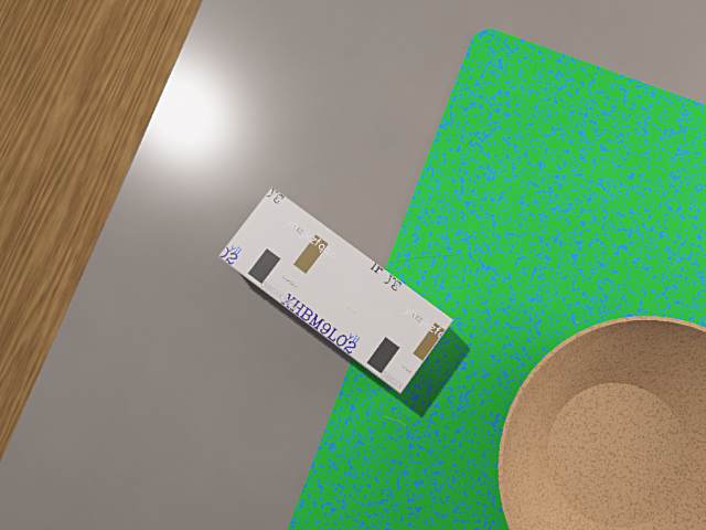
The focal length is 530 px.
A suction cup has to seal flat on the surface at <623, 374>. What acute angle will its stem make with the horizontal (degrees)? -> 49 degrees
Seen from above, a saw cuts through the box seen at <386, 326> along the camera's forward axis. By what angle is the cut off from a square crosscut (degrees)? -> 37 degrees
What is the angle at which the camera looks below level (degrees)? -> 84 degrees
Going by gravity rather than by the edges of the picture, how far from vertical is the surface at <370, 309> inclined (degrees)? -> 90 degrees
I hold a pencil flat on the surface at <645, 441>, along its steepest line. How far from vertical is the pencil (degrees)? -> 90 degrees
